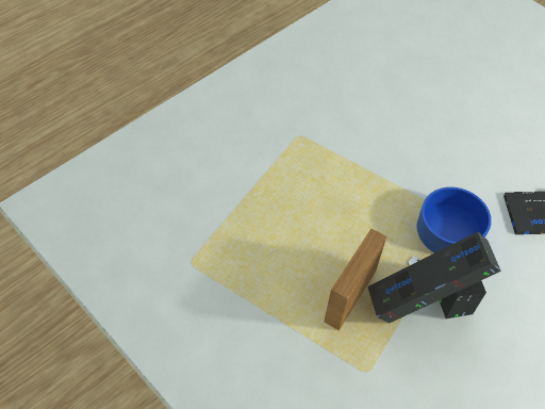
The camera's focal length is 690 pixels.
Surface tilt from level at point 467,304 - 90 deg
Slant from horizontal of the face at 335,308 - 90 deg
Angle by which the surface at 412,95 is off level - 0 deg
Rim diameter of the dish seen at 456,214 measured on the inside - 10.5 centimeters
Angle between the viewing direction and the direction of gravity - 35 deg
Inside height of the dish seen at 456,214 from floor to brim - 4.4 centimeters
